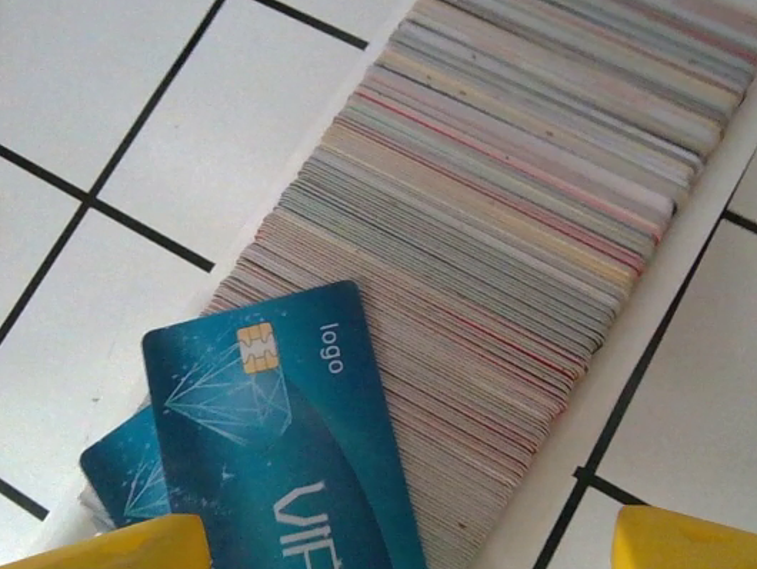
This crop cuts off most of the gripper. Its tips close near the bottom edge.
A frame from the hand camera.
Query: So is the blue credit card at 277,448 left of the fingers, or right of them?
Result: Left
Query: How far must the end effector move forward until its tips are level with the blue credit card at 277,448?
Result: 3.4 cm
